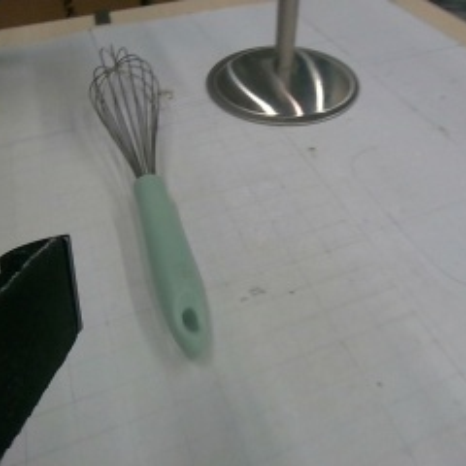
Suppose scene points in front of the lens get negative z values. Which object's z is the maximum of the two, the handle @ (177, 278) or the whisk? -> the handle
Suppose a depth sensor's output is colored so far things are bright and near things are dark. Which of the whisk or the handle shows up brighter? -> the whisk
Facing the same way as the lens, would the whisk be off to your left or right? -> left
If you swept your eyes down from the top edge of the picture, which of the handle or the whisk would you come to first? -> the whisk
Which side edge of the image, right or left, would the whisk reach if pushed sideways along the longest route out? -> right
